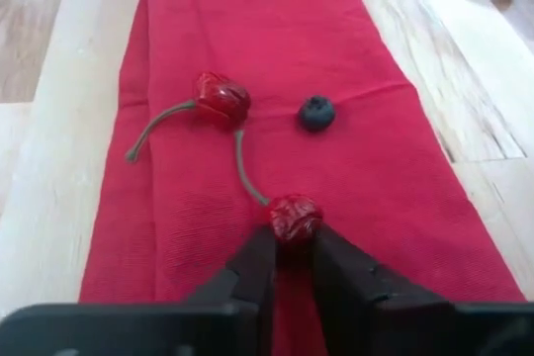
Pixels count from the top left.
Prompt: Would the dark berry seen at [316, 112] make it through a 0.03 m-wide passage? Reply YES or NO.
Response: YES.

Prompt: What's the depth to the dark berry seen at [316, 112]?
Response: Somewhere near 5 in.

